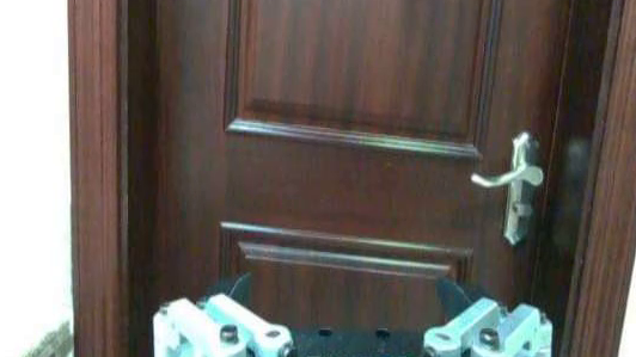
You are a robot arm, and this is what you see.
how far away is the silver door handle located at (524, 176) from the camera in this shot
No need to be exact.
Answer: 612 millimetres
